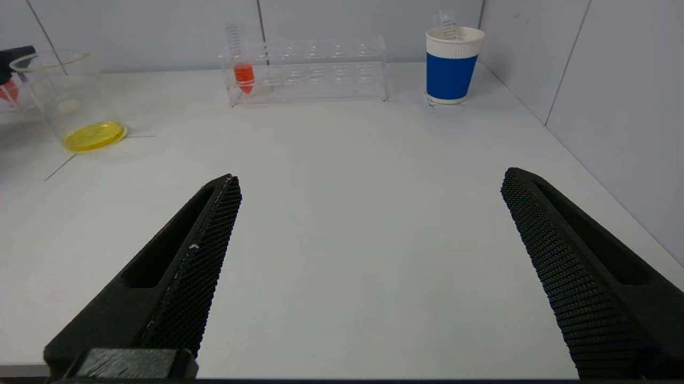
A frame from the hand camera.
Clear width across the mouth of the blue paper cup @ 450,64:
6.6 cm
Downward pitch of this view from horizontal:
38 degrees
